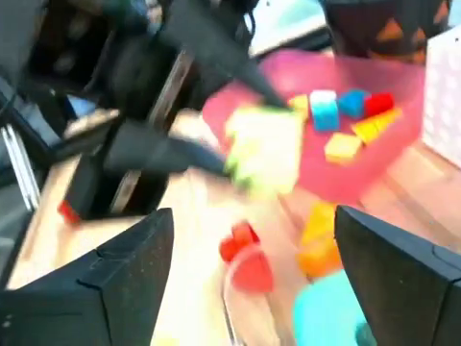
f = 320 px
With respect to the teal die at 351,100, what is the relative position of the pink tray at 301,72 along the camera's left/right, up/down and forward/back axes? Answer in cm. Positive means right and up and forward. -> -4.6, 7.0, 10.4
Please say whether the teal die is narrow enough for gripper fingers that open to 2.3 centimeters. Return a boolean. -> false
